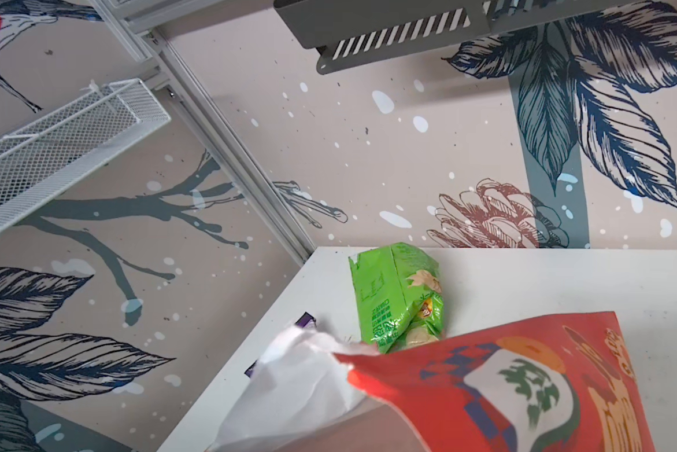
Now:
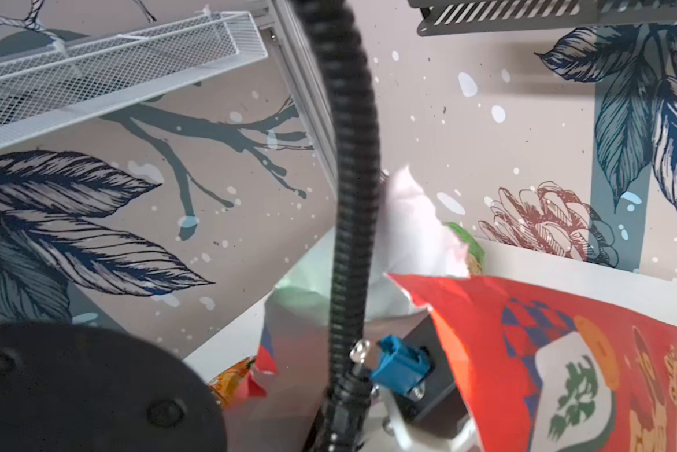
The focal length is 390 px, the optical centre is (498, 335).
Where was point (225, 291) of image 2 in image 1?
[188, 363]
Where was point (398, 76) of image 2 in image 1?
[312, 107]
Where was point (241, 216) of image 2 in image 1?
[185, 284]
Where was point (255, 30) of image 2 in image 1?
[149, 95]
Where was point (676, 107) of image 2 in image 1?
[589, 85]
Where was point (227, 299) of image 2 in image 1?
[192, 370]
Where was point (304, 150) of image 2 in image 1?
[235, 201]
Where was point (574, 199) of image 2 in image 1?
[514, 191]
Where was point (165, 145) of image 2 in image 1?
[86, 235]
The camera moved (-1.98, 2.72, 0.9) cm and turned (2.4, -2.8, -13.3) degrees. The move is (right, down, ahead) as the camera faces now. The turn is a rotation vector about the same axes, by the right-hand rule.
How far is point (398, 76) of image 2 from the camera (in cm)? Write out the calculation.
In image 1: (312, 107)
Lens distortion: small, but non-square pixels can throw off triangulation
Depth: about 64.1 cm
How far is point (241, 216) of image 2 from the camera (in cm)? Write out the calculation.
In image 1: (185, 284)
Lens distortion: small, but non-square pixels can throw off triangulation
Depth: about 71.3 cm
